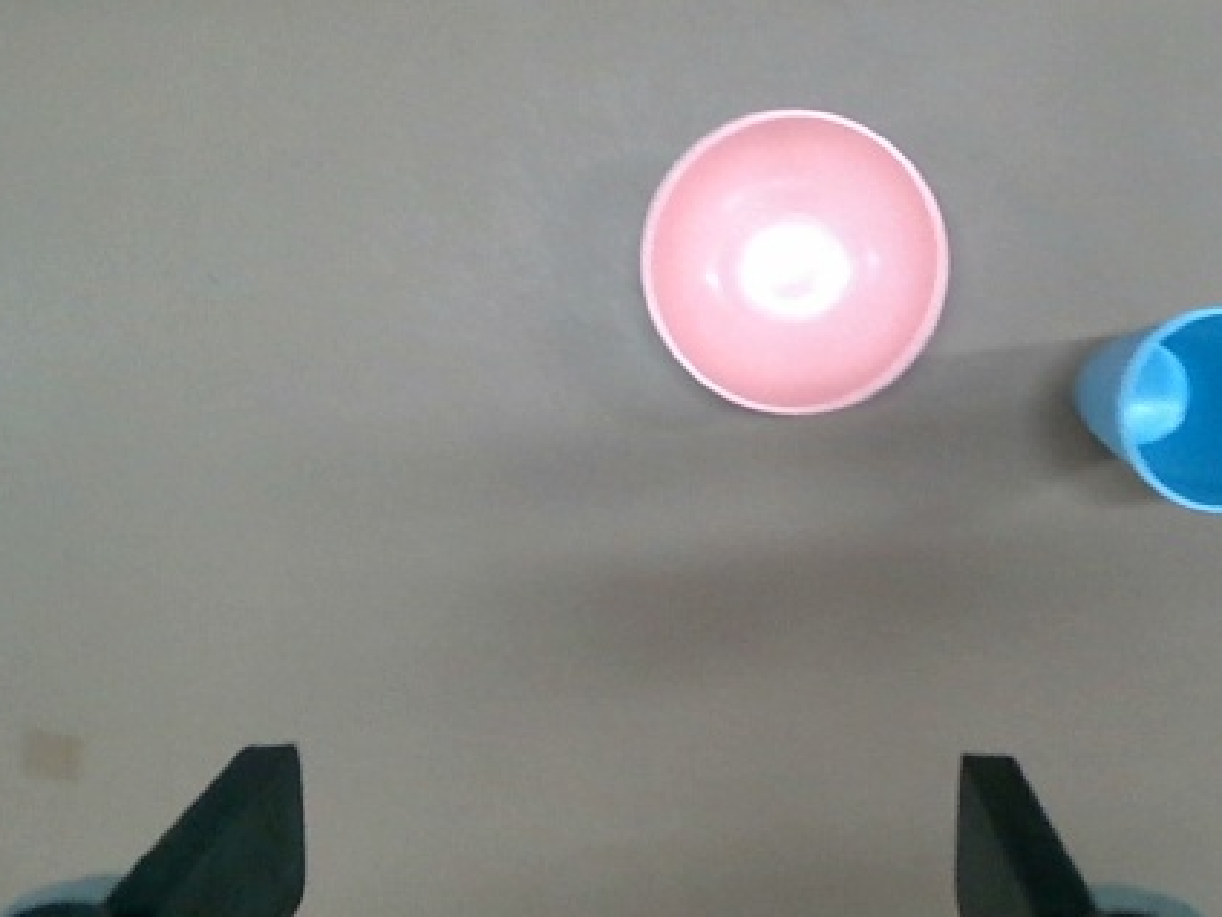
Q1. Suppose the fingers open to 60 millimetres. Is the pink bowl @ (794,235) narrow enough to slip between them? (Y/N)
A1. N.

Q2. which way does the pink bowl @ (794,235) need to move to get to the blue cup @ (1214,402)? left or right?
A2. Right.

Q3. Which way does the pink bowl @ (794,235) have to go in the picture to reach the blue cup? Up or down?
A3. Down.

